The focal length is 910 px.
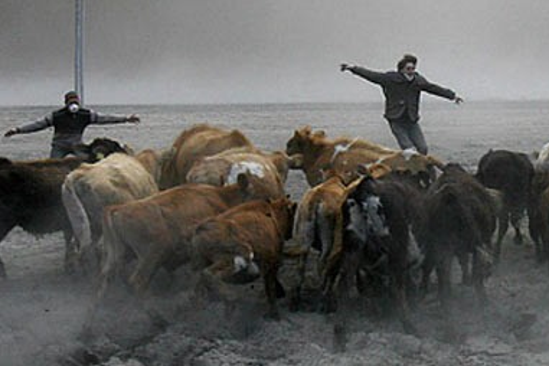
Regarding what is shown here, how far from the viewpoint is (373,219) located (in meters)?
7.88

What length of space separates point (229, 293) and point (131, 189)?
92.4 inches

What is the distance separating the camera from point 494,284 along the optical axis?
9412 millimetres

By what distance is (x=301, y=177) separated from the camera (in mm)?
20276

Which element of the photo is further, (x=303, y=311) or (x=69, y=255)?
(x=69, y=255)

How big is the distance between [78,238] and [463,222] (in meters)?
4.08

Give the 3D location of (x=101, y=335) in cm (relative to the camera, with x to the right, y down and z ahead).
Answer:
(-143, 126, 773)

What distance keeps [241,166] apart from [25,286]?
2.71m

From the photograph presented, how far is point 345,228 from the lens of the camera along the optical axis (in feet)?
25.9

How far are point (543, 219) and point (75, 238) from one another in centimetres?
493

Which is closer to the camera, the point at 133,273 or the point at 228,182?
the point at 133,273

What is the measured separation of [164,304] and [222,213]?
100 centimetres

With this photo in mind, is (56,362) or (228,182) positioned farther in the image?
(228,182)

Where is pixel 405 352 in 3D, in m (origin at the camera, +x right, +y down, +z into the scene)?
(1.02, 1.32, 7.10)

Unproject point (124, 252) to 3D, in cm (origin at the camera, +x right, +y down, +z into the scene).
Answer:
(-138, 64, 858)

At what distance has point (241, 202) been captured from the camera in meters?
9.36

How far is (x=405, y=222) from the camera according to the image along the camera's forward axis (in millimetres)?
8040

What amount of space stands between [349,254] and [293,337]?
2.90ft

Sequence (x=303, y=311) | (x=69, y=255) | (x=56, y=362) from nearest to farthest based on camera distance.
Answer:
(x=56, y=362) → (x=303, y=311) → (x=69, y=255)

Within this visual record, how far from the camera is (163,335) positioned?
7.66 m

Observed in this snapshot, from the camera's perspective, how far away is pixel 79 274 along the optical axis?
396 inches

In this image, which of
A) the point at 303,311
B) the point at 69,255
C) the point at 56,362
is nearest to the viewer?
the point at 56,362

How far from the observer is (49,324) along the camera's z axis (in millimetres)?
8112
